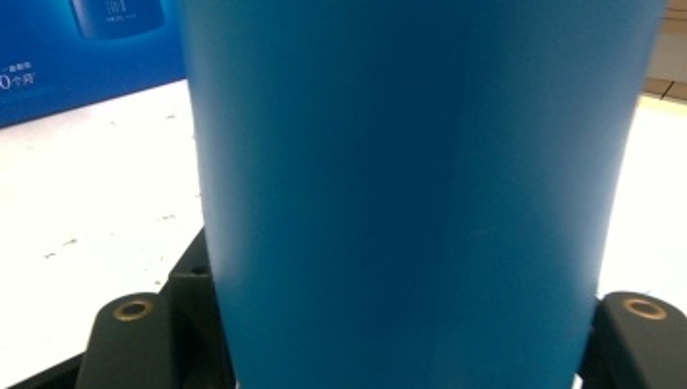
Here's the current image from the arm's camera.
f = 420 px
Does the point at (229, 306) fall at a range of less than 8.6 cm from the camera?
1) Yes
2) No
1)
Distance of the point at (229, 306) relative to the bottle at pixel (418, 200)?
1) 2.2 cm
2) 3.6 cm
2)
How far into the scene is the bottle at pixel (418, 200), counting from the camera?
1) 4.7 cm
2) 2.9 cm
1)
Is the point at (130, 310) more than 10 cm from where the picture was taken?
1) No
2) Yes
1)
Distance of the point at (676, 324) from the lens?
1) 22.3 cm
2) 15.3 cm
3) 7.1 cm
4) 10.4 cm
3)
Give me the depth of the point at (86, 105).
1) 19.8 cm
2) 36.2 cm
2)
